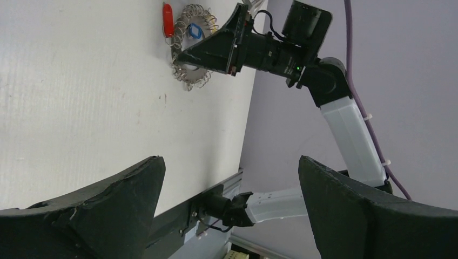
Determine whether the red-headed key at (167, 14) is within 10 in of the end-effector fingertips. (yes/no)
no

